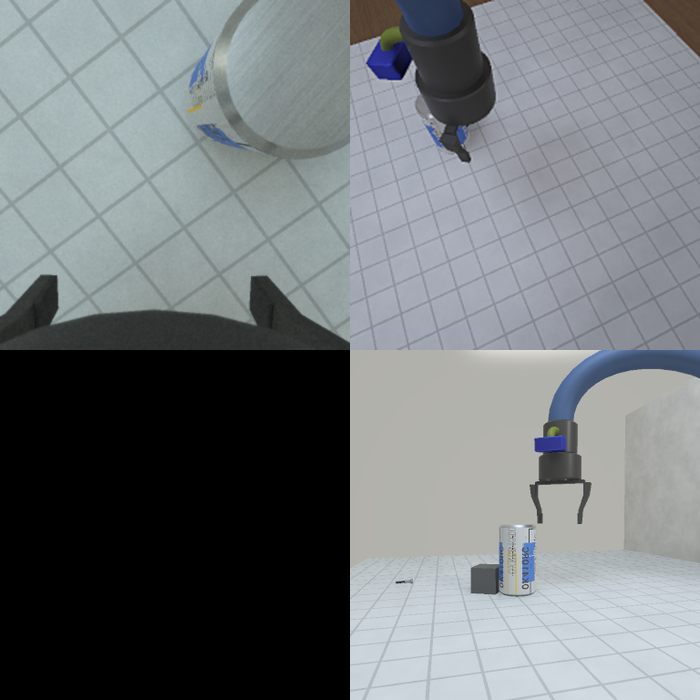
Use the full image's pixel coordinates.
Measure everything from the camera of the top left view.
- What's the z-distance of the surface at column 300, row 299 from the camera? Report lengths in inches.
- Its depth is about 10.6 in.
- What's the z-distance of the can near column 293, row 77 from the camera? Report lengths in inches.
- Its depth is about 4.9 in.
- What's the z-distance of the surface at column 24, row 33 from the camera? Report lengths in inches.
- Its depth is about 9.1 in.
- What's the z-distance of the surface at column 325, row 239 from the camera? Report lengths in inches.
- Its depth is about 10.4 in.
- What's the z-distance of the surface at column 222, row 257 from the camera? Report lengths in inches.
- Its depth is about 10.3 in.
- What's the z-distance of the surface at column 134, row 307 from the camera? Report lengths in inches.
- Its depth is about 10.4 in.
